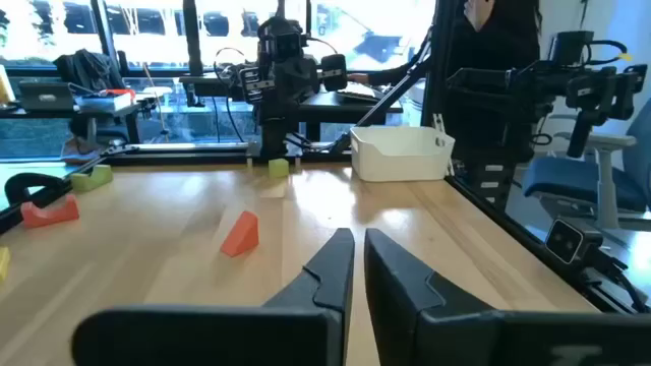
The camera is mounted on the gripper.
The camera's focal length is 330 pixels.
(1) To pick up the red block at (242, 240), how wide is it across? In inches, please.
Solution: About 1.6in.
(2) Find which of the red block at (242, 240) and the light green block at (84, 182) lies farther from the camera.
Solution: The light green block is deeper.
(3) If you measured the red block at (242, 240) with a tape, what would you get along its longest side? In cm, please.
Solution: Probably 5.9cm.
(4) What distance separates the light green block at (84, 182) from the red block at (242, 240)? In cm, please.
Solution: About 37.4cm.
